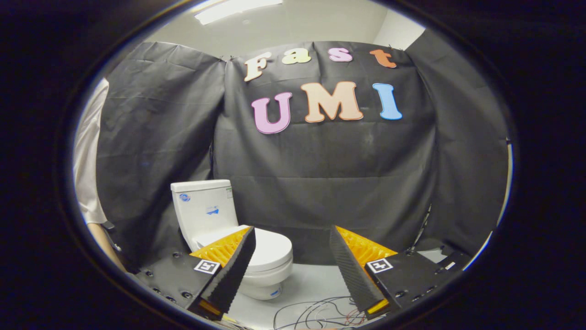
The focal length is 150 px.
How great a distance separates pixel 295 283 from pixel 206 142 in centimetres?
117.7

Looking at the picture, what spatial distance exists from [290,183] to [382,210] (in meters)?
0.572

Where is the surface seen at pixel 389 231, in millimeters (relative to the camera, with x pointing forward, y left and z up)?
(702, -553, -412)

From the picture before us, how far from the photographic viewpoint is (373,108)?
700 mm

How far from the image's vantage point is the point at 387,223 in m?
0.709

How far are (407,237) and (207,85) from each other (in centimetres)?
189.1

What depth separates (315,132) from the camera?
0.811 m

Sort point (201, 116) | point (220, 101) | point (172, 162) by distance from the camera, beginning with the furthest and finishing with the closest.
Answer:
1. point (220, 101)
2. point (201, 116)
3. point (172, 162)

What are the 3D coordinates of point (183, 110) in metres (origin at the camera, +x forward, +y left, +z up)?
(0.716, 0.768, 0.468)

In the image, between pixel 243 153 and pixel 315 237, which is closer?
pixel 315 237

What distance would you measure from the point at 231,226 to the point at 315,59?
1353 millimetres

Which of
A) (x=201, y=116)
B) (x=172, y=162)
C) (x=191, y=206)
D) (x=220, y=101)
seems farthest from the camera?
(x=220, y=101)

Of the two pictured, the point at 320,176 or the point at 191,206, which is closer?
the point at 191,206

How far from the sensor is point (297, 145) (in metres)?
0.856

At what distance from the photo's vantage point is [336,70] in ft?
2.399

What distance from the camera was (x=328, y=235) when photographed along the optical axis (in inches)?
32.17

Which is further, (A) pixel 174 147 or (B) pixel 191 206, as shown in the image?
(A) pixel 174 147

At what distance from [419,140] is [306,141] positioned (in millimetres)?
702

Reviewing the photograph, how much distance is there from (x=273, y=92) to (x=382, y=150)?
790 mm

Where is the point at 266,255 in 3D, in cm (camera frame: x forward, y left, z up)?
(44.4, 10.6, -34.3)

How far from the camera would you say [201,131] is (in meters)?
0.874

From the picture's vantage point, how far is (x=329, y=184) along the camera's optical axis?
32.00 inches

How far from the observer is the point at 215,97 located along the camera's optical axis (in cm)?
90.1
